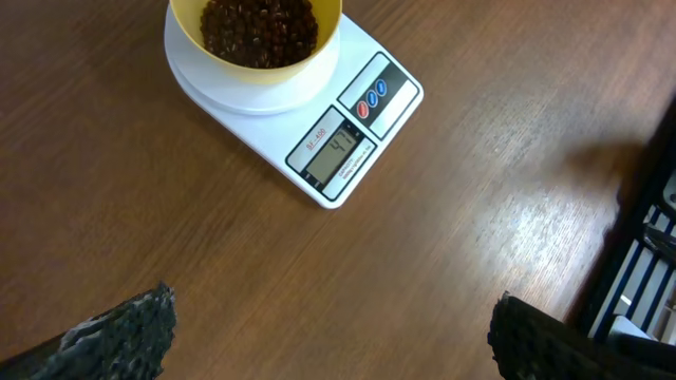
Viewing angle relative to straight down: 14°
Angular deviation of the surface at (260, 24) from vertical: 82°
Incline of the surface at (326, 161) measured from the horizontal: 7°
